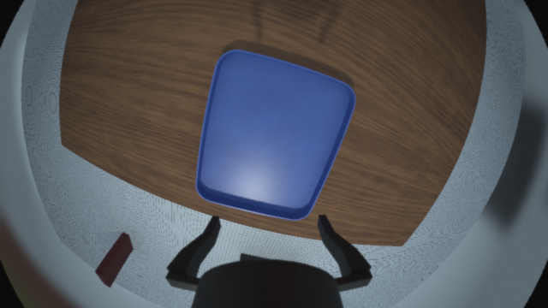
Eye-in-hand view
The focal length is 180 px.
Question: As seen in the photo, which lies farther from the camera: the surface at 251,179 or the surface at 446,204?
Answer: The surface at 446,204

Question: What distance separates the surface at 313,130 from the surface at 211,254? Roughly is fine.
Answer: 1813 mm

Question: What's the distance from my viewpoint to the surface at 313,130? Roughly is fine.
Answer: 332 mm

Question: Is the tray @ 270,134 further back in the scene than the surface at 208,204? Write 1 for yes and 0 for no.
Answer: 0

